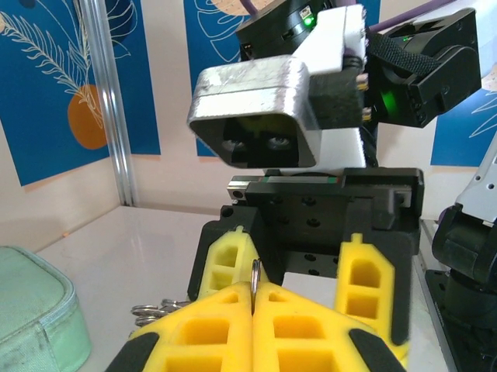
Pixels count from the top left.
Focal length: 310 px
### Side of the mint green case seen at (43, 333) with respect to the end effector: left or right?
Left

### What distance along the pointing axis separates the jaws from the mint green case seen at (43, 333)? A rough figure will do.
About 14 cm

